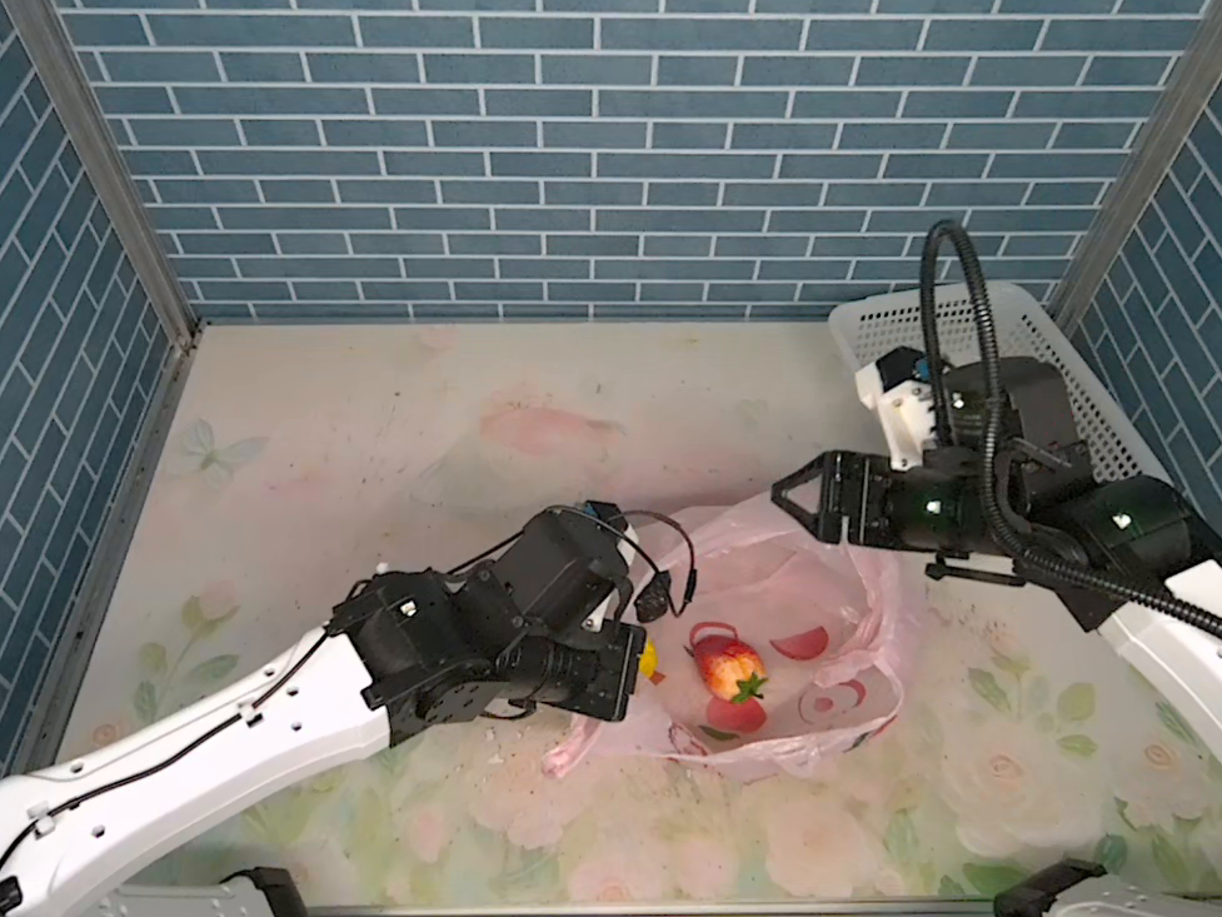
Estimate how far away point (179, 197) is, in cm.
112.4
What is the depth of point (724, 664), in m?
0.88
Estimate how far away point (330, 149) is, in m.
1.07
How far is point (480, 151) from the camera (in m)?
1.08
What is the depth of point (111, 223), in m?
1.11
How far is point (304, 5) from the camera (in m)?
0.94
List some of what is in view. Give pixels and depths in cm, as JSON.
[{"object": "red wax apple toy fruit", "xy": [731, 669], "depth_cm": 88.2}]
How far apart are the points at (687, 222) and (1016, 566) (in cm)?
70.1
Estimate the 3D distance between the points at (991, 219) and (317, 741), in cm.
103.4
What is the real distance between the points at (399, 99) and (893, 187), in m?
0.59
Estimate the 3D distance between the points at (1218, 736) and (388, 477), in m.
0.84
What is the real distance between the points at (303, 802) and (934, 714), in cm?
60.7
